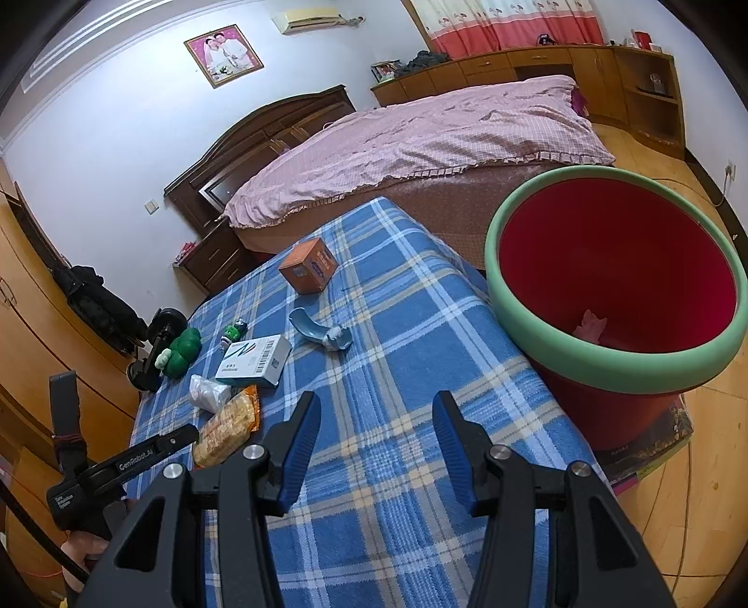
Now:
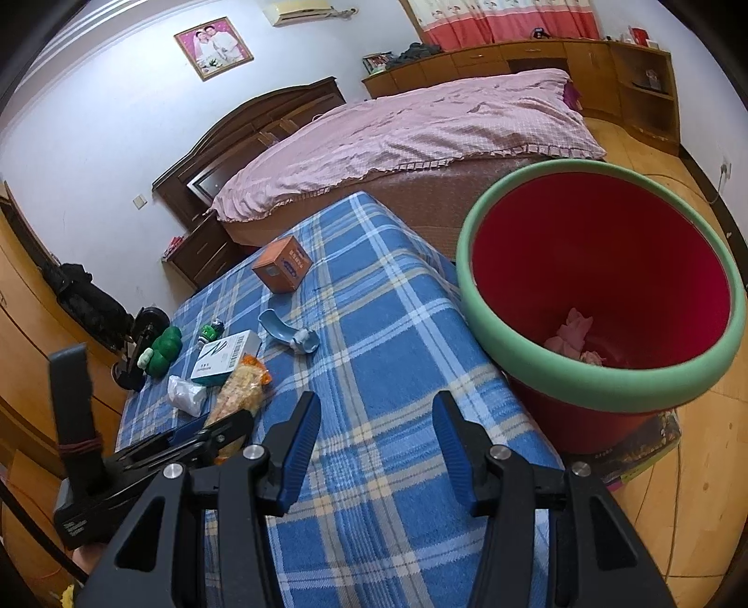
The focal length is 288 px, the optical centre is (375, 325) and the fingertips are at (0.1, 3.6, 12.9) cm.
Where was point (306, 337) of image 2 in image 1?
[339, 334]
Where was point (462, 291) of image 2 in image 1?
[491, 288]
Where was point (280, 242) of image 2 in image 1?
[305, 244]
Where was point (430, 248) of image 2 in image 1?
[453, 252]
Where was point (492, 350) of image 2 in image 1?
[523, 341]
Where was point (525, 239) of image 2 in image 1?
[544, 242]
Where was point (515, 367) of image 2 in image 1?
[545, 356]
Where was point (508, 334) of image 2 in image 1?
[537, 324]
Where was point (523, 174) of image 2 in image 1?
[543, 180]
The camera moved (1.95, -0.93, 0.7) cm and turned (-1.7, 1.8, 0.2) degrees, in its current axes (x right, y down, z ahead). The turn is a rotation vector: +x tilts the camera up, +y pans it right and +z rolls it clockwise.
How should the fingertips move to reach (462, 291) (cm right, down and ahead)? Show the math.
Match in image 1: (491, 288)
Lens distortion: too large to triangulate
Estimated depth: about 18.5 cm
Right of the camera: about 5.8 cm
Down from the camera: about -2.3 cm
From the fingertips = (right, down, depth) - fingertips = (5.8, -2.3, 18.5) - (0.1, 3.6, 12.9) = (5.7, -5.9, 5.6) cm
Would closing now pinch that exact spot? no
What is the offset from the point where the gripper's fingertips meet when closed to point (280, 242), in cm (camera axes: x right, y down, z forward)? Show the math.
Match in image 1: (305, 244)
Lens distortion: too large to triangulate
Estimated depth: about 31.3 cm
Right of the camera: about -11.1 cm
Down from the camera: about -9.6 cm
From the fingertips = (right, down, depth) - fingertips = (-11.1, -9.6, 31.3) - (0.1, 3.6, 12.9) = (-11.2, -13.2, 18.4) cm
Would closing now pinch that exact spot? no
